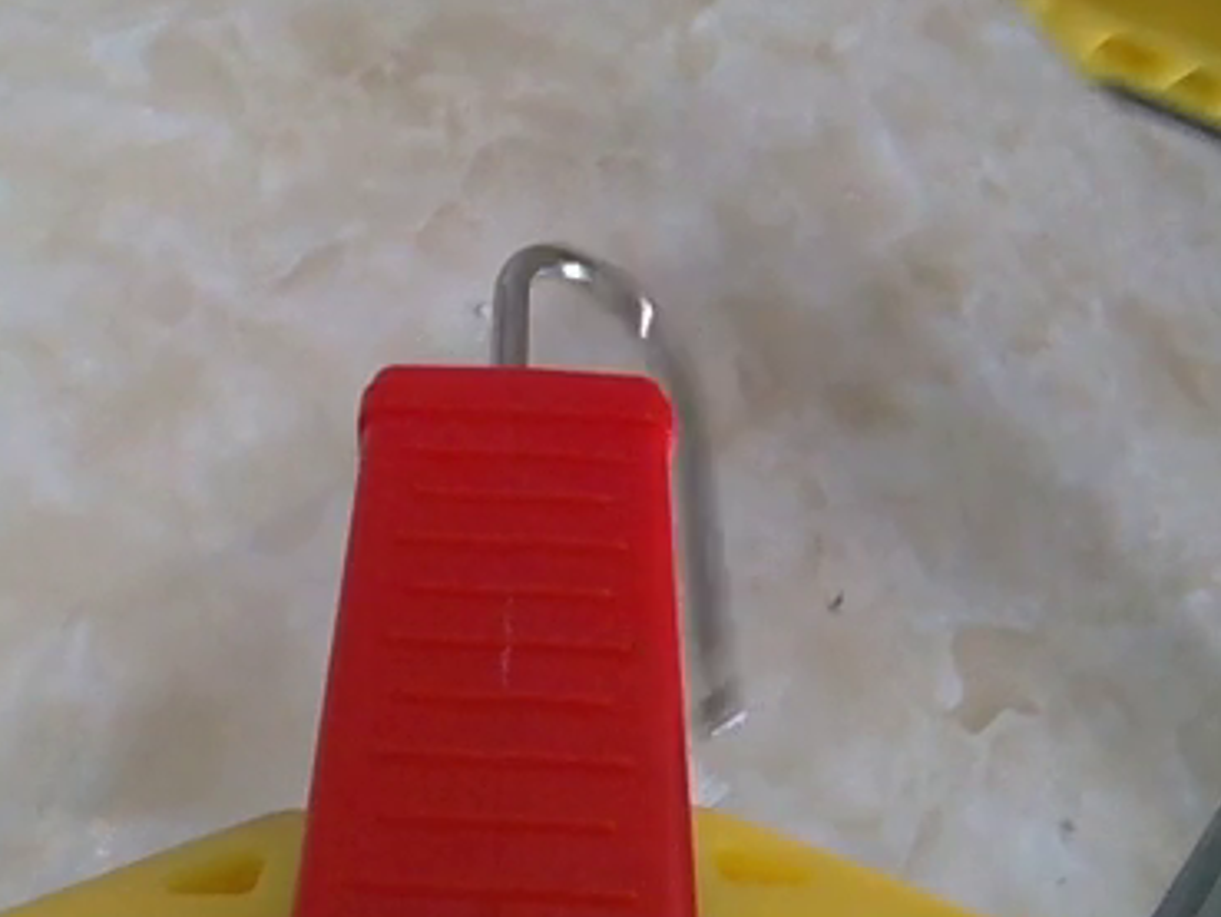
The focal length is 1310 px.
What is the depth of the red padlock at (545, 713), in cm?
6.9
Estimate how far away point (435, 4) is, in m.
0.344
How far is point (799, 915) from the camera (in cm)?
7.4
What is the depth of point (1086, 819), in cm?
34.0
